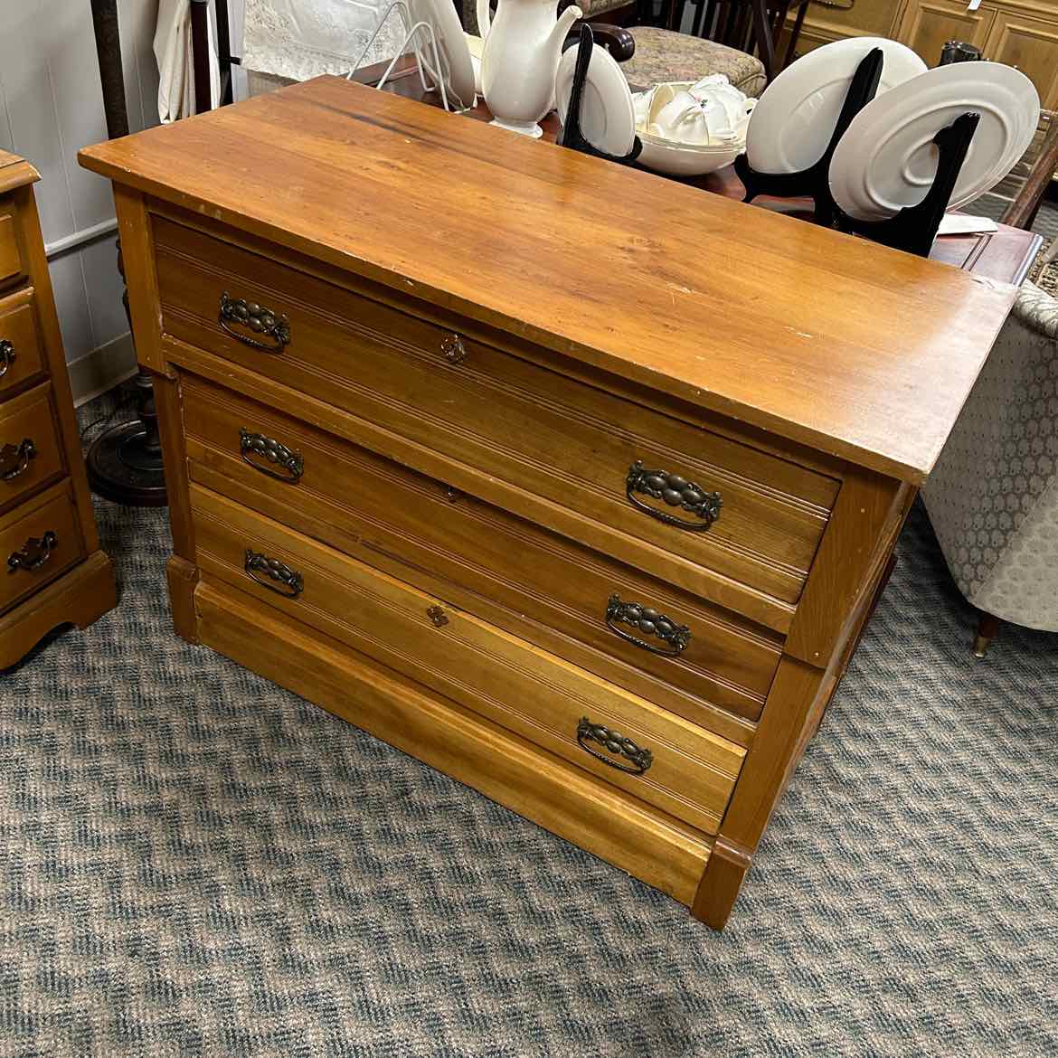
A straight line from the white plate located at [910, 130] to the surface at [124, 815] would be 144 cm long.
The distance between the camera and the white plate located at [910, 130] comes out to 206 cm.
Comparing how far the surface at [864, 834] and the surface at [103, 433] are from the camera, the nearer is the surface at [864, 834].
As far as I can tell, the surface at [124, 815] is 226 cm from the camera.
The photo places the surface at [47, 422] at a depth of 232 cm.
